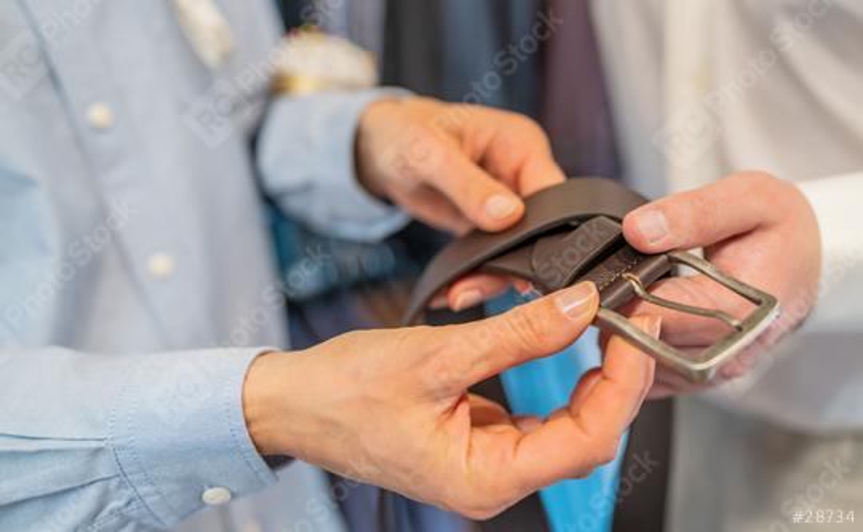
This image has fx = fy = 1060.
Tell me if the shirt cuff at column 187, row 432 is wider than 6 inches. Reply YES or NO.
NO
What size is the silver belt buckle at column 716, row 350 along its longest edge, in inches? Tell me briefly.
About 2.2 inches, I think.
